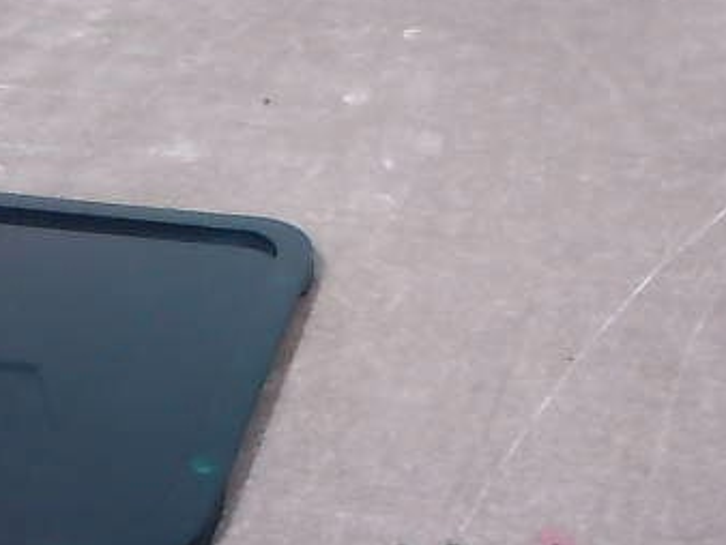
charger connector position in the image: no charger connector in view
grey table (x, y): (684, 153)
